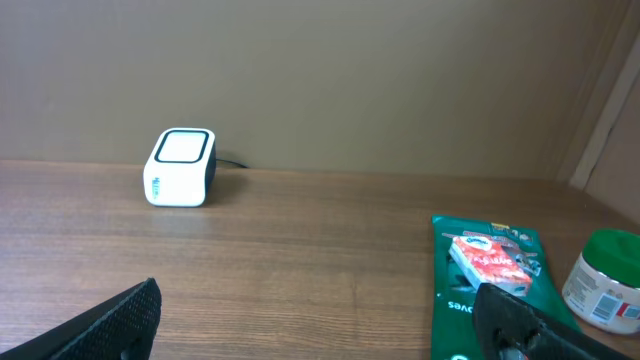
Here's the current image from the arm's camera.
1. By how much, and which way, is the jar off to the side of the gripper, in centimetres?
Right by 27.8 cm
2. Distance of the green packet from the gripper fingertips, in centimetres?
25.5 cm
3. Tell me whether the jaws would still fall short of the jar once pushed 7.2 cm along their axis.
Yes
